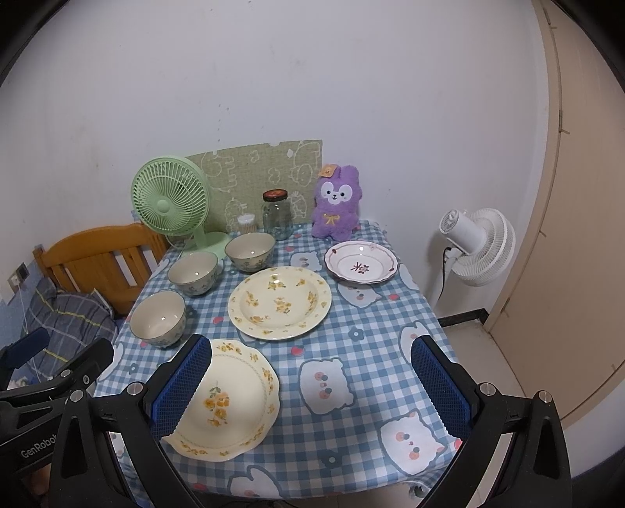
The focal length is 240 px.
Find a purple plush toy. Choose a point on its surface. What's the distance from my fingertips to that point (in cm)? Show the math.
Where the fingertips would meet: at (312, 334), depth ≈ 12.9 cm
Purple plush toy: at (339, 193), depth ≈ 64.9 cm
Ahead = object depth - fingertip depth = 64.9 - 12.9 = 52.0 cm
Right of the fingertips ≈ 8.0 cm
Down from the fingertips ≈ -24.6 cm
Total distance = √(ahead² + right² + down²) = √(52.0² + 8.0² + (-24.6)²) = 58.1 cm
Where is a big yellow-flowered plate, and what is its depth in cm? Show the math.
Pixel: (281, 302)
Edges: (228, 303), (331, 303)
Apparent size = 331 - 228 = 103 px
Actual size ≈ 20.5 cm
Distance from the camera = focal length × actual size / apparent size = 240 × 20.5 / 103 = 47.8 cm
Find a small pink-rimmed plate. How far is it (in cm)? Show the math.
Pixel: (359, 262)
Edges: (325, 254), (397, 269)
Apparent size = √((397 - 325)² + (269 - 254)²) = 74 px
Actual size ≈ 17.6 cm
Distance from the camera = focal length × actual size / apparent size = 240 × 17.6 / 74 = 57.1 cm
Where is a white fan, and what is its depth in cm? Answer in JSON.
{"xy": [483, 235], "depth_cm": 64.6}
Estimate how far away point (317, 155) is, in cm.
66.4
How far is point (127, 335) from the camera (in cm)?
41.4
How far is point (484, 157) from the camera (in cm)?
67.6
